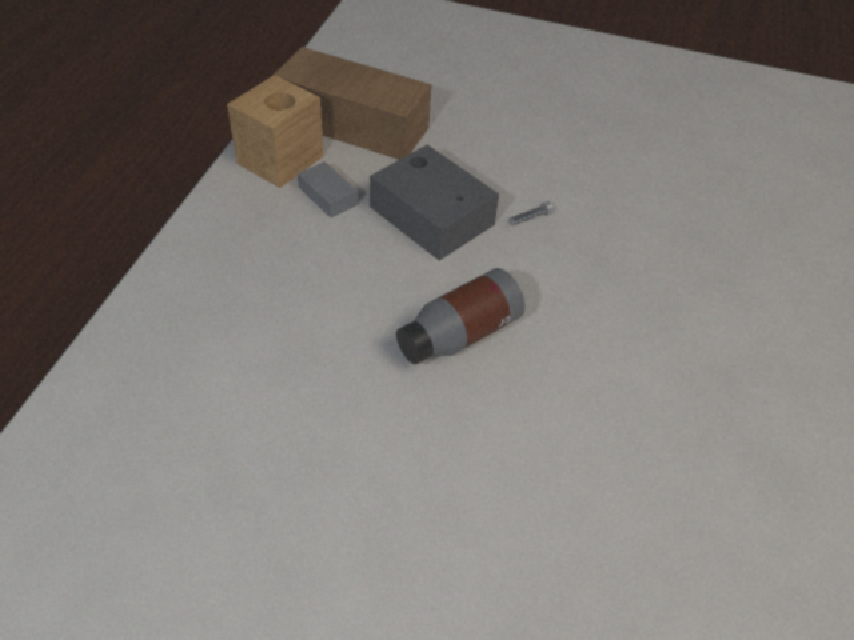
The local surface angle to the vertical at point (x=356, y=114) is 0 degrees.
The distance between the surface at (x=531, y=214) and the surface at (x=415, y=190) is 10.8cm.
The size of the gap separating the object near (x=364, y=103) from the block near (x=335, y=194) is 5.1cm.
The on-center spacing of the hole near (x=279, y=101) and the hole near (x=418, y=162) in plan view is 13.1cm.
